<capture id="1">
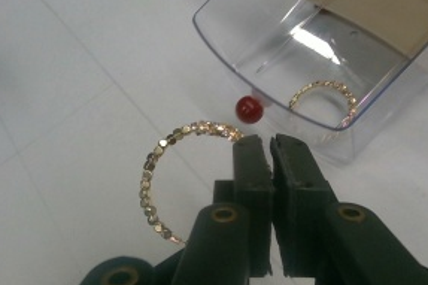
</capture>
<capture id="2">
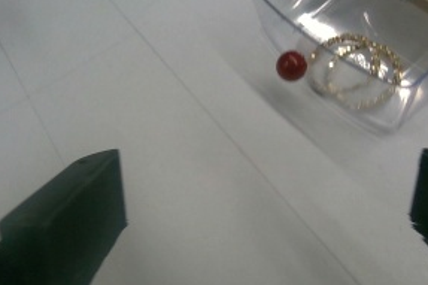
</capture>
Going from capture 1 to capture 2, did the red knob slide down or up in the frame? up
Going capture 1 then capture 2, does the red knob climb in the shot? yes
